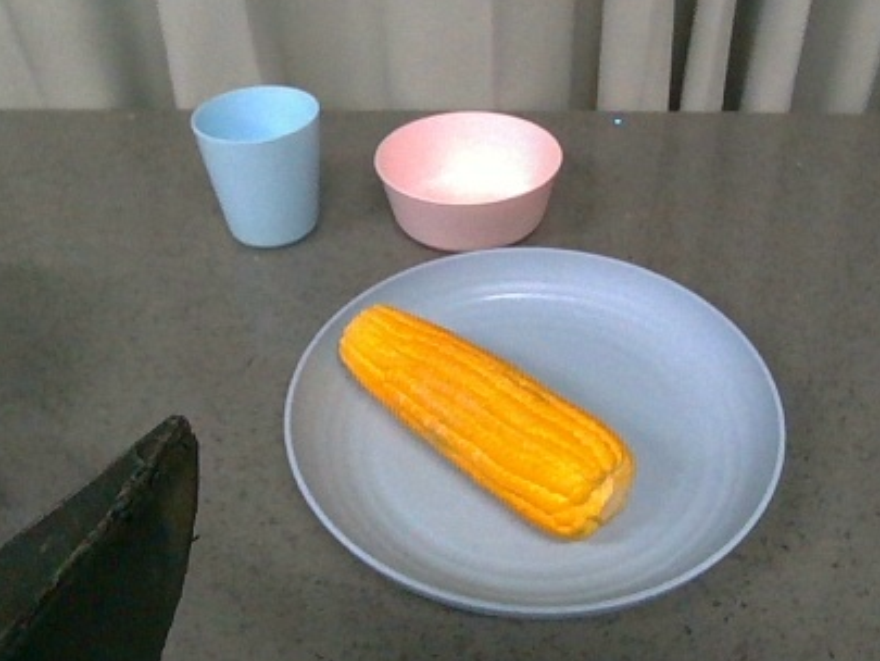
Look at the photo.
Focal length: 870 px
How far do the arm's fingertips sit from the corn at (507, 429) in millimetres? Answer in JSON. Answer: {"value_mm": 267}
